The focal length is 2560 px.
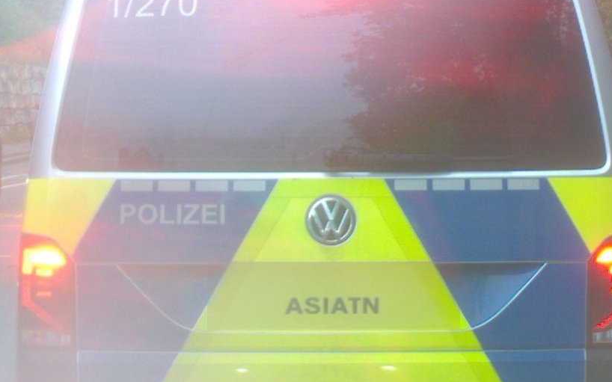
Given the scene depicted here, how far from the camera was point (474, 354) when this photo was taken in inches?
276

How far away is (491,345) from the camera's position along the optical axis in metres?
6.99

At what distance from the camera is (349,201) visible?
22.9 feet

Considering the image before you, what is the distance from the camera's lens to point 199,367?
7004 millimetres

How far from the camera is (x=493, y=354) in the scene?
700 cm

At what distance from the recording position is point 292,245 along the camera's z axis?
705 centimetres

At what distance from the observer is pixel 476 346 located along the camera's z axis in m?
7.01

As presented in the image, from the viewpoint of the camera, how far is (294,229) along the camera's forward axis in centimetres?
701
